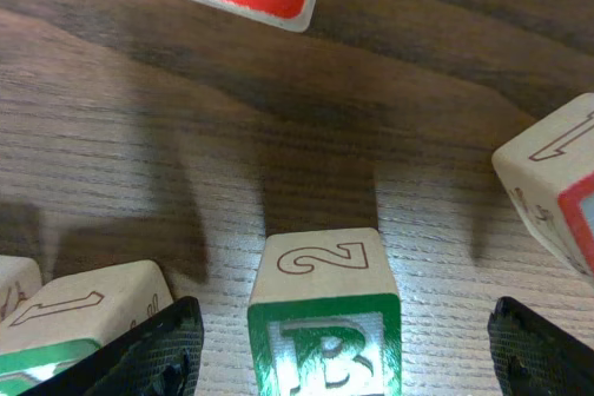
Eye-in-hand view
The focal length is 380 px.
Would moving the block located at (325, 302) leftward in the camera view bring it horizontally closer to the cube located at (1, 277)?
Yes
Should a gripper that must stay clear of the block located at (325, 302) avoid moving right from the cube located at (1, 277), as seen by the camera?
Yes
